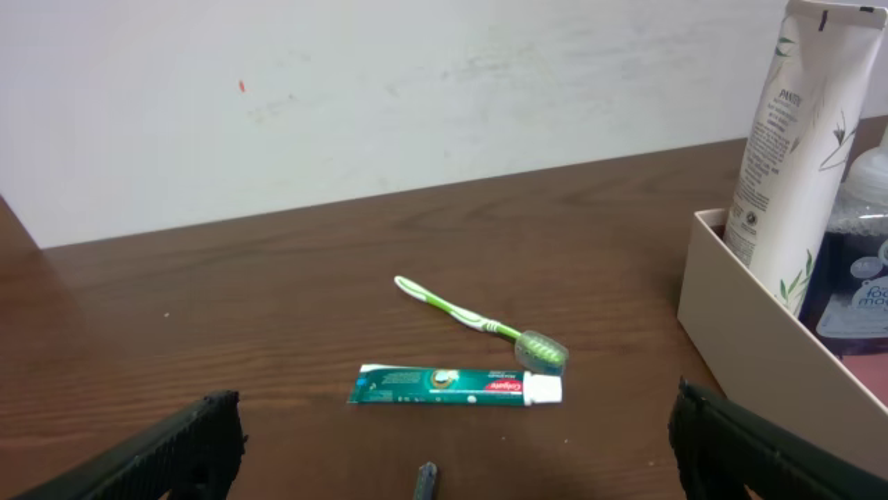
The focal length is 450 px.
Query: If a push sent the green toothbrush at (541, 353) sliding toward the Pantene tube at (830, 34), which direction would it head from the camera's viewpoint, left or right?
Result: Right.
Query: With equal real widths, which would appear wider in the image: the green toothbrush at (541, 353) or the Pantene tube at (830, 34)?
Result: The Pantene tube.
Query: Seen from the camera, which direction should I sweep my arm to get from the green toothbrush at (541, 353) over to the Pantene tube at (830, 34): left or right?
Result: Right.
